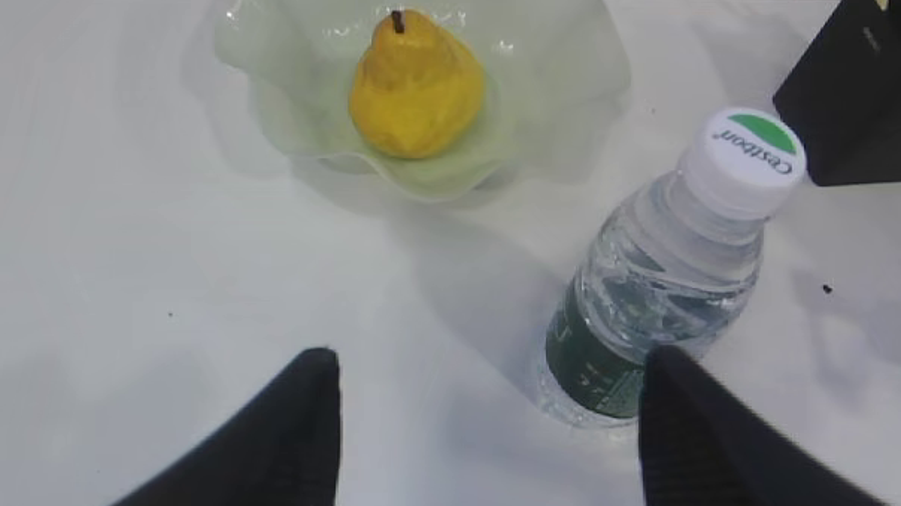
Operator: Ranking the objects by how close they appear to the image's bottom edge, closest first, does the yellow pear rank above the bottle near <667, 273>? Return JSON.
Robot: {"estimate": "no"}
Operator: Is the pen holder near <870, 111> neither right of the centre nor in the exact middle of the photo? Return JSON.
Robot: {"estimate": "no"}
Operator: Nudge the yellow pear a little leftward in the picture: are the bottle near <667, 273> and the yellow pear then closer together or further apart? Return JSON.
Robot: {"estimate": "further apart"}
Operator: If you cropped rows off the bottom of the photo one at a time, which of the yellow pear or the bottle near <667, 273> would disappear first? Return JSON.
Robot: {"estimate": "the bottle"}
Operator: Were the wrist camera rolled upside down about its lens axis, would the bottle near <667, 273> show up to the right or left of the yellow pear? Return JSON.
Robot: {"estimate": "left"}
Operator: When painting this scene from back to front, would the bottle near <667, 273> be painted before the yellow pear? Return JSON.
Robot: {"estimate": "no"}
